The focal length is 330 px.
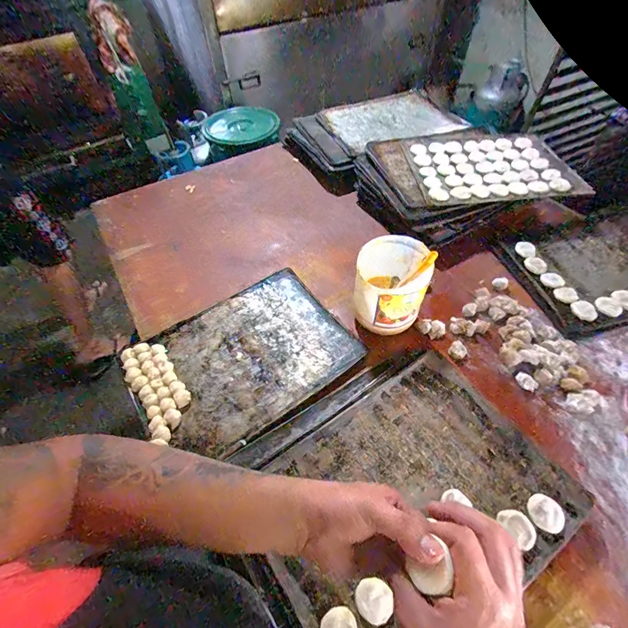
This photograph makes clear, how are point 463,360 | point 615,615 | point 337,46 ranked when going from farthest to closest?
point 337,46 > point 463,360 > point 615,615

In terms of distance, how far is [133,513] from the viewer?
296 millimetres

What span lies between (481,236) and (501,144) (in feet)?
1.262

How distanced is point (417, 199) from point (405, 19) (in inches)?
79.91

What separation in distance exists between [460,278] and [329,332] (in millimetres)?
406

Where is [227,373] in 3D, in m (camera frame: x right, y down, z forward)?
(-0.184, 0.127, 0.709)

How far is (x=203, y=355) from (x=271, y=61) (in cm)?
205.0

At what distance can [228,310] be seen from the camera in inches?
31.34

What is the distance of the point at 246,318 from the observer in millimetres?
785

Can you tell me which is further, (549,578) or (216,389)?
(216,389)

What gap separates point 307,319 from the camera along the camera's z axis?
2.542 feet

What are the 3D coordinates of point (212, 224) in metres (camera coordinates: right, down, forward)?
(-0.306, -0.268, 1.002)

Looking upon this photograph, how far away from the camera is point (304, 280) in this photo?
90.8 centimetres

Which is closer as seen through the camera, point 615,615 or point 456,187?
point 615,615

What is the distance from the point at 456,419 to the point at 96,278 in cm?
77.3

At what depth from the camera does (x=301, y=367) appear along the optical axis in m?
0.703

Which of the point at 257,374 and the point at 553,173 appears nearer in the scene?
the point at 257,374

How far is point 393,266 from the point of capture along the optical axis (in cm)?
72.5

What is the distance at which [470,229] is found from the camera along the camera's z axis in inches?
34.57

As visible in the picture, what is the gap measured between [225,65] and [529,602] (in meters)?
2.367

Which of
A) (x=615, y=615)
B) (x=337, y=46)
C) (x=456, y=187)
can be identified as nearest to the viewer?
(x=615, y=615)

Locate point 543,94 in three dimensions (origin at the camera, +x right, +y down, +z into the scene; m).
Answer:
(1.132, -1.082, 1.643)

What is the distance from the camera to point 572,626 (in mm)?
456
